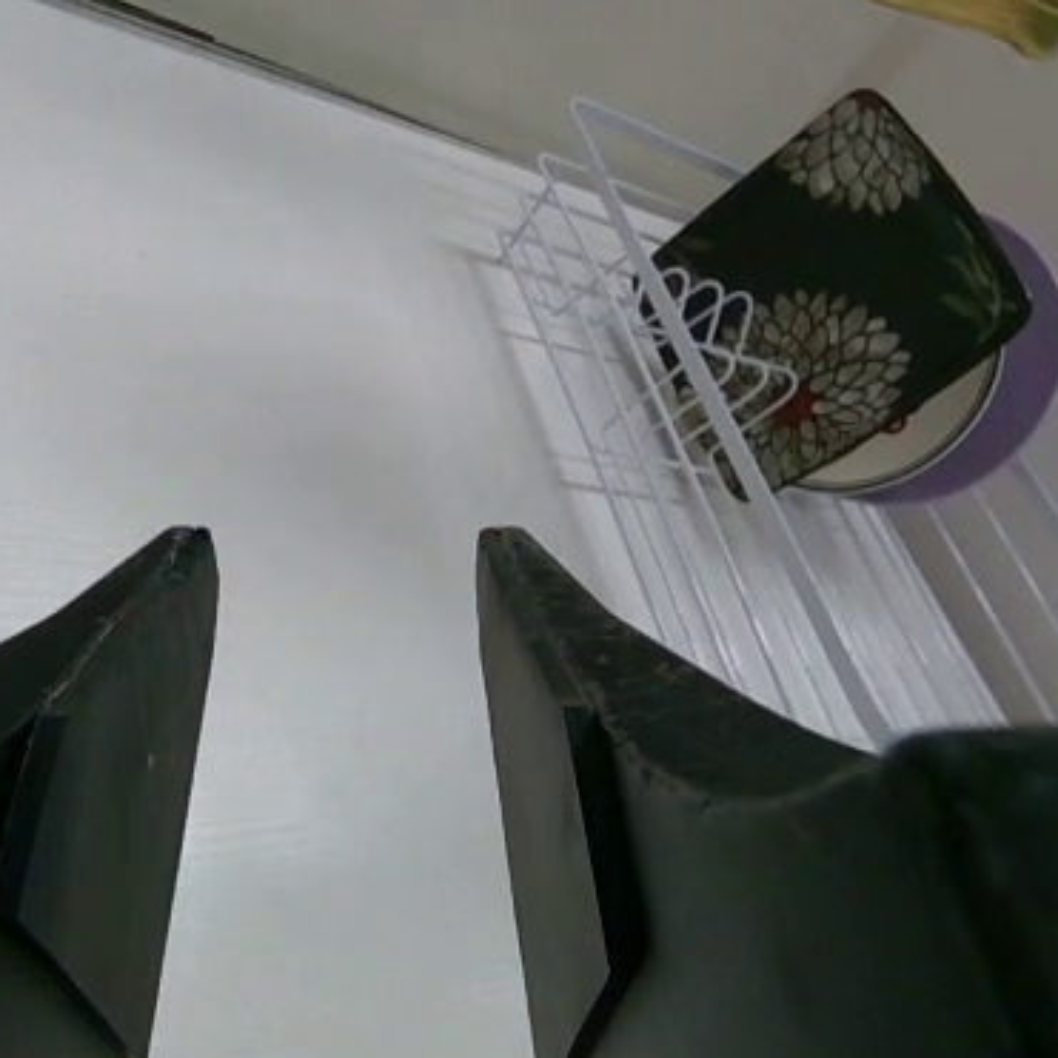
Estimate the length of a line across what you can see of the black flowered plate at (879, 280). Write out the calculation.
True span ≈ 14.2 cm
Opposite edges: (744, 348), (961, 196)
Span in the image = √((961 - 744)² + (348 - 196)²) = 265 px
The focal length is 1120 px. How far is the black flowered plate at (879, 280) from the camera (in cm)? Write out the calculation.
Depth = focal length · true span / span in the image = 1120 · 14.2 / 265 = 60.0 cm
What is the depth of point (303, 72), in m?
0.739
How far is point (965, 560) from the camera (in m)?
0.804
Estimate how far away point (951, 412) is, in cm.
64.8
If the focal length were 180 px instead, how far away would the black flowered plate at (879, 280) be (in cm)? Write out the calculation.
Depth = focal length · true span / span in the image = 180 · 14.2 / 265 = 9.6 cm
